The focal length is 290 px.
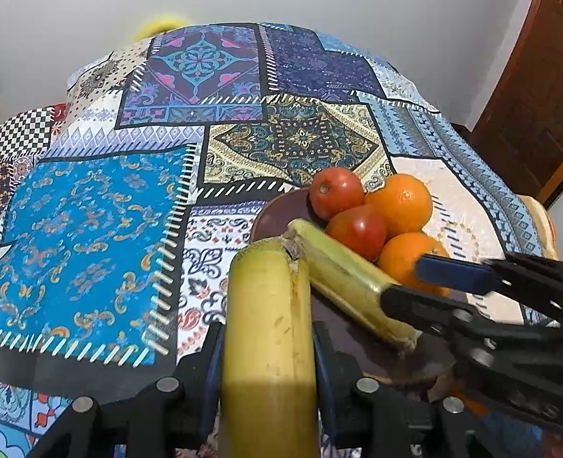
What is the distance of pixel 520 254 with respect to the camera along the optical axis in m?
0.14

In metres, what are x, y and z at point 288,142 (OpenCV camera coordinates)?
(0.009, -0.106, 0.346)

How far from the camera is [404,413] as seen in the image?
6.0 cm

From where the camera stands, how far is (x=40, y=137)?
50.5 centimetres

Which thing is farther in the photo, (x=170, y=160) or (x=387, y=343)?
(x=170, y=160)

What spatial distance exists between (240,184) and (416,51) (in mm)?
1658

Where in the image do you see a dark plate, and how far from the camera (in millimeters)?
(278, 221), 232 millimeters

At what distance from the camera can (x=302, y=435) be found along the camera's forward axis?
70 millimetres

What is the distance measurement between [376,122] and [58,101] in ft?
4.44

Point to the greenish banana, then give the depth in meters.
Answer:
(344, 273), 0.175 meters

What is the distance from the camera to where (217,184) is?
280 mm

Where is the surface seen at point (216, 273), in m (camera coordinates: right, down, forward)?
(-0.046, 0.031, 0.198)

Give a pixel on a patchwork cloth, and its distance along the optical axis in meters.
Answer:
[80,244], 0.196 meters

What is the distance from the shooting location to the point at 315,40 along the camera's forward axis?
51.0cm

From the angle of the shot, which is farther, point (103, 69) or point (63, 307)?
point (103, 69)

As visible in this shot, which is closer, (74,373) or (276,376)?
(276,376)

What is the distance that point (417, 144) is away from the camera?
39.0cm

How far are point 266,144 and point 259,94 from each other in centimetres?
10.2

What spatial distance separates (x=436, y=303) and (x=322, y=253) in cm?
8.2

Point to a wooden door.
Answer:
(552, 83)

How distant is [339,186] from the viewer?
0.23 metres

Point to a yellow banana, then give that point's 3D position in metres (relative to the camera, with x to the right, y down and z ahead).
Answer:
(269, 377), at (-0.003, 0.045, 0.080)
